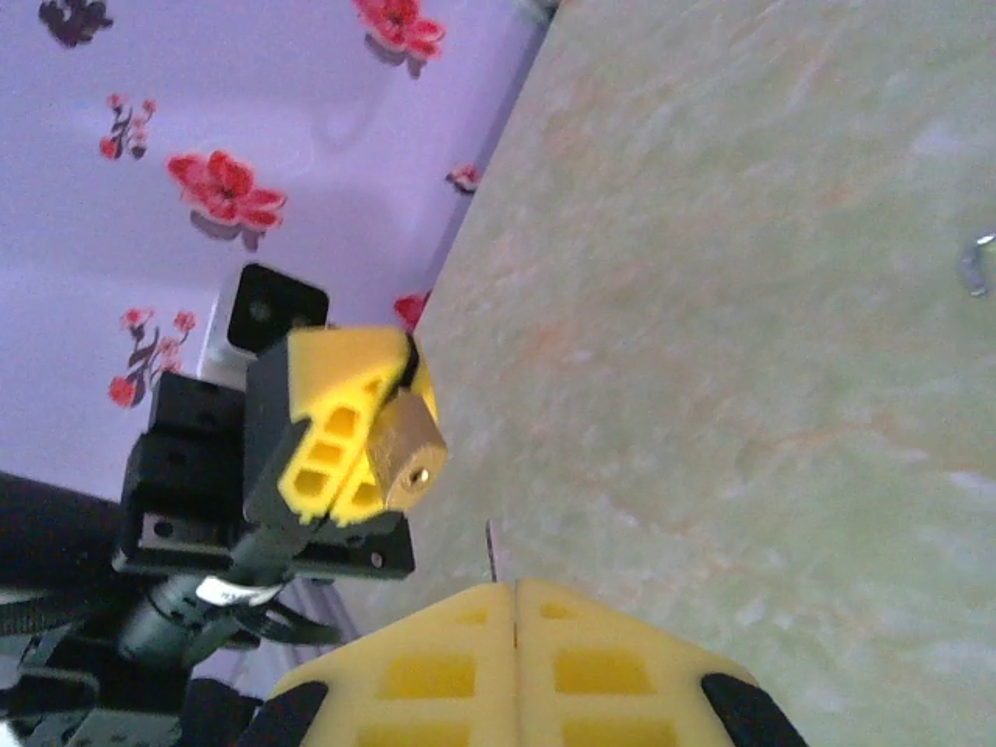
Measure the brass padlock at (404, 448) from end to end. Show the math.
Real size ≈ 2.8 cm
Opposite edges: (387, 406), (424, 493)
Apparent size = √((424 - 387)² + (493 - 406)²) = 95 px
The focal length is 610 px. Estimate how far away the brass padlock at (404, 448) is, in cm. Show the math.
Distance = focal length · real size / apparent size = 610 · 2.8 / 95 = 18.0 cm
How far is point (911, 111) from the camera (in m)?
0.269
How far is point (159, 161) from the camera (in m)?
0.602
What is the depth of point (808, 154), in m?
0.308
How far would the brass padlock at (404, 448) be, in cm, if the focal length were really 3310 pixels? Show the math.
Distance = focal length · real size / apparent size = 3310 · 2.8 / 95 = 97.6 cm
